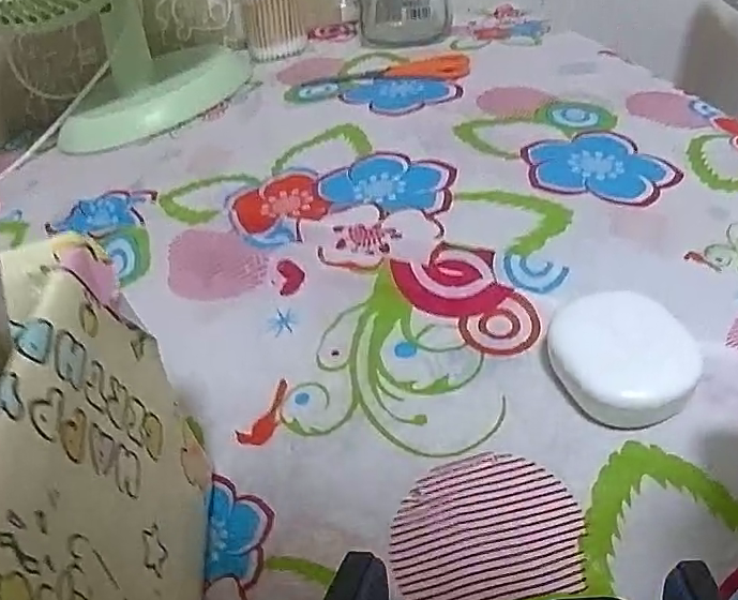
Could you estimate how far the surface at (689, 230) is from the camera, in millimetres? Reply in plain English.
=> From the viewpoint of this photo, the surface at (689, 230) is 273 mm away.
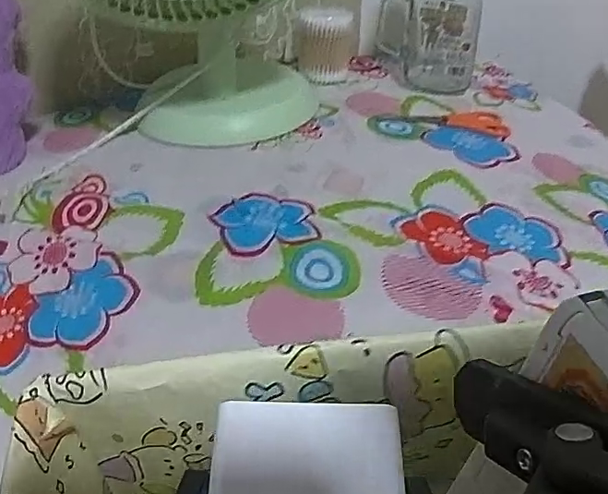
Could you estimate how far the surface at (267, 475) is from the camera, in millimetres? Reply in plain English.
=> From the viewpoint of this photo, the surface at (267, 475) is 100 mm away.
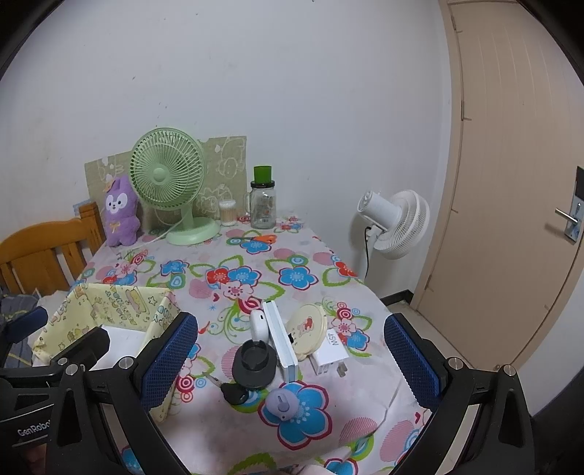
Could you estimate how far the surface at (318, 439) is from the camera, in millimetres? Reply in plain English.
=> From the viewpoint of this photo, the surface at (318, 439) is 183 mm away.
